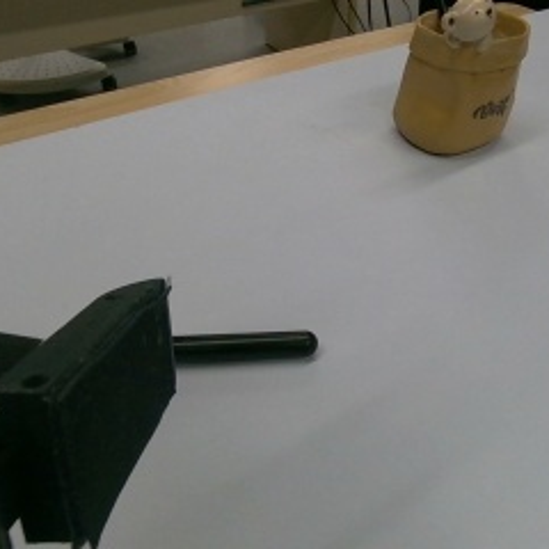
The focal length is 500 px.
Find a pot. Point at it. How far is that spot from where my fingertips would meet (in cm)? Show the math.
Where the fingertips would meet: at (372, 302), depth: about 11.2 cm
Pot: at (460, 81), depth: about 31.2 cm
Ahead = object depth - fingertip depth = 31.2 - 11.2 = 20.0 cm
Right of the fingertips: about 7.5 cm
Down from the fingertips: about -12.8 cm
Total distance = sqrt(ahead^2 + right^2 + down^2) = sqrt(20.0^2 + 7.5^2 + (-12.8)^2) = 24.9 cm
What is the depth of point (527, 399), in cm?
21.0
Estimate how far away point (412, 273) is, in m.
0.27
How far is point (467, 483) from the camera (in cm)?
18.4
